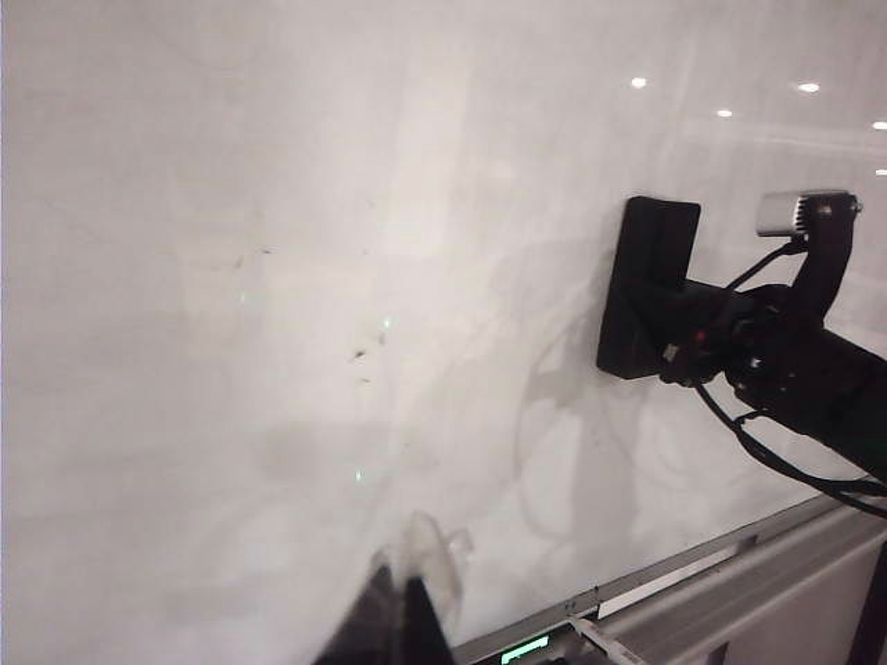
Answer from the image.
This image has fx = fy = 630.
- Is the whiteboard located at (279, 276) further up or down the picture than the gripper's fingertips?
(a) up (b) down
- (a) up
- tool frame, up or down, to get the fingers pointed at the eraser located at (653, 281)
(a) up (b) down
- (b) down
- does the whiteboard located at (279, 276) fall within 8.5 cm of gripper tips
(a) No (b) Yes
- (a) No
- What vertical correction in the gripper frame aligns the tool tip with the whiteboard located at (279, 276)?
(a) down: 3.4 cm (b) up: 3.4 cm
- (a) down: 3.4 cm
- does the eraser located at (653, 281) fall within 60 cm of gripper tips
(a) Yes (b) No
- (a) Yes
